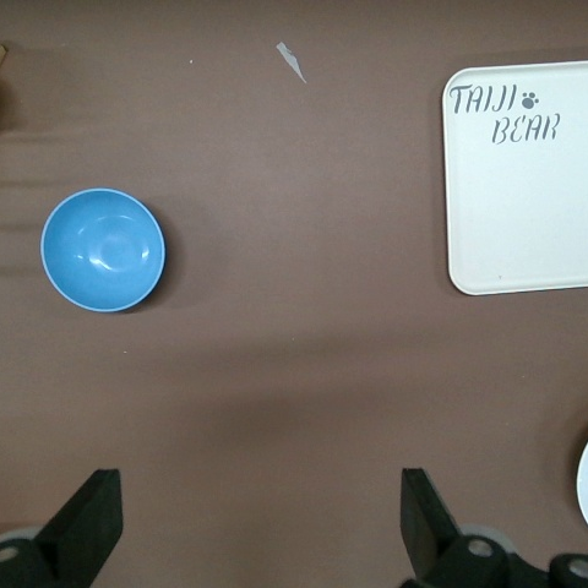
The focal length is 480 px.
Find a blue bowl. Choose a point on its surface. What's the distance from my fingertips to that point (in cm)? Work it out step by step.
Where the fingertips would meet: at (263, 479), depth: about 16.4 cm
Blue bowl: at (102, 241), depth: about 55.1 cm
Forward = object depth - fingertip depth = 55.1 - 16.4 = 38.7 cm
Right of the fingertips: about -21.1 cm
Down from the fingertips: about -12.9 cm
Total distance = sqrt(forward^2 + right^2 + down^2) = sqrt(38.7^2 + (-21.1)^2 + (-12.9)^2) = 45.9 cm
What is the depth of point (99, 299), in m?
0.543
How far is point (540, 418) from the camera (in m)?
0.601
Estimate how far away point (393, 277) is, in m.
0.576
